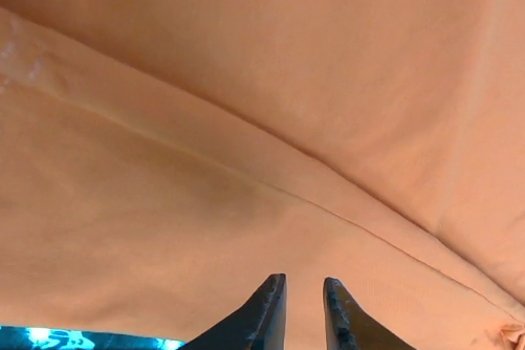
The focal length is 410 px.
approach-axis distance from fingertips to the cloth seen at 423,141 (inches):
3
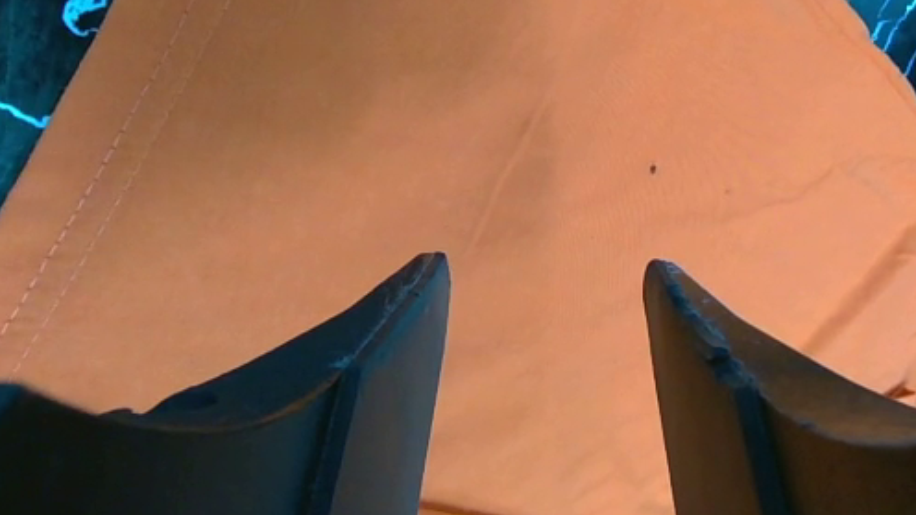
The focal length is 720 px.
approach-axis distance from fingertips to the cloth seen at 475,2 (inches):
3
